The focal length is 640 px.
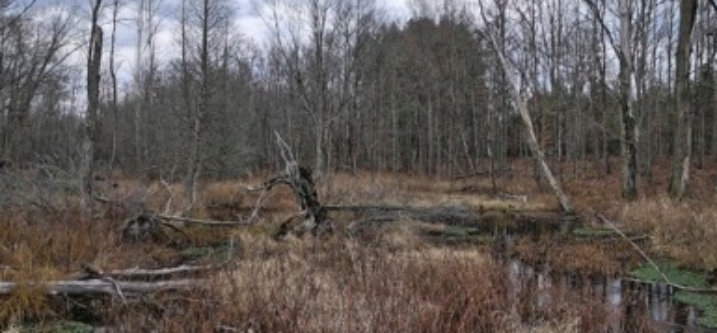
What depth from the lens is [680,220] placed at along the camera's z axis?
12.5m

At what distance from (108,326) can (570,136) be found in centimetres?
2944

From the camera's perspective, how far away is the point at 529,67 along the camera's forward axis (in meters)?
32.9

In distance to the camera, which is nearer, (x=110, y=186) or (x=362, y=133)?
(x=110, y=186)

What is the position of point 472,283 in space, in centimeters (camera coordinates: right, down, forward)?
(144, 147, 786)

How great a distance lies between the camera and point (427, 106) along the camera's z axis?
136ft

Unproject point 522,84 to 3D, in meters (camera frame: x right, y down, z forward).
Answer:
(7.79, -3.88, 29.33)

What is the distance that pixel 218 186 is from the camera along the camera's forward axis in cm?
2728

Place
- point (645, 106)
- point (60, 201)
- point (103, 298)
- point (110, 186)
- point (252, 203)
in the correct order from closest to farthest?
point (103, 298) → point (60, 201) → point (110, 186) → point (252, 203) → point (645, 106)

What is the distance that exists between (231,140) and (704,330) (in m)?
33.0

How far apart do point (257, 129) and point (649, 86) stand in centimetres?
2616

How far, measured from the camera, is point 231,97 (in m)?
47.0

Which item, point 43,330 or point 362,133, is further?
point 362,133

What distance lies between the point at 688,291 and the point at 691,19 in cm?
1065

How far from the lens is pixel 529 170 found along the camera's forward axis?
34787 millimetres

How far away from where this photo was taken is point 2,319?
752 centimetres

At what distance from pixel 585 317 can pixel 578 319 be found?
2.54 feet

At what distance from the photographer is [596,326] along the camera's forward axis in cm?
646

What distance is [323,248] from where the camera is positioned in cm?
1093

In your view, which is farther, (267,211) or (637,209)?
(267,211)

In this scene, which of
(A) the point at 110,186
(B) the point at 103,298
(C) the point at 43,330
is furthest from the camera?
(A) the point at 110,186

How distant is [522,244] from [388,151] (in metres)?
33.8

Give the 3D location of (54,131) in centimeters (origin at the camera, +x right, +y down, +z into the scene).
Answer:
(-2272, -269, 5127)
